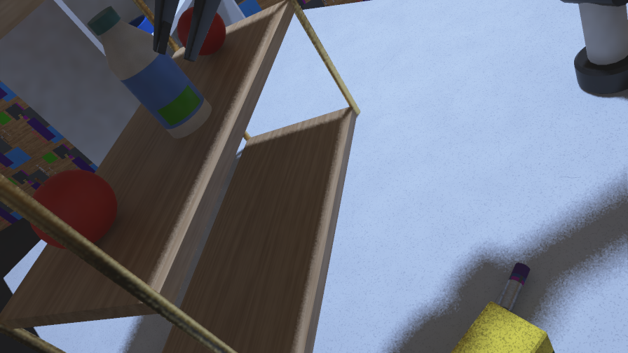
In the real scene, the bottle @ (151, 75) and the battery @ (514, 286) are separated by 16 in, point to point.
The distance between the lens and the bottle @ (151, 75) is 19 in.
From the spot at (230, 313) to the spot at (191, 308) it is 3 in.
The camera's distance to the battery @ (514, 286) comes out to 18 in.
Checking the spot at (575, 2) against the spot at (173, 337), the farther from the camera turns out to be the spot at (173, 337).
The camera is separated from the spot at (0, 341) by 92 in.
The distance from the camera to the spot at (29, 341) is 19 in.
